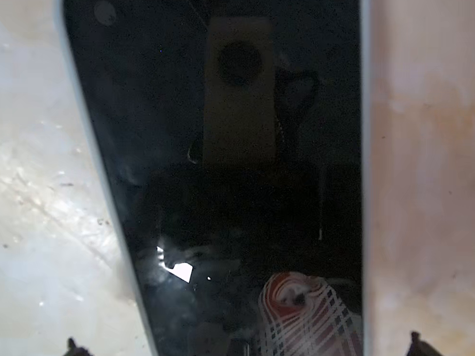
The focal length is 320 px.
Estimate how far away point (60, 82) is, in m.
0.09
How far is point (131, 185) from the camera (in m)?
0.10
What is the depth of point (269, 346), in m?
0.12
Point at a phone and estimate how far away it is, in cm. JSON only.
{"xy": [215, 32], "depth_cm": 8.3}
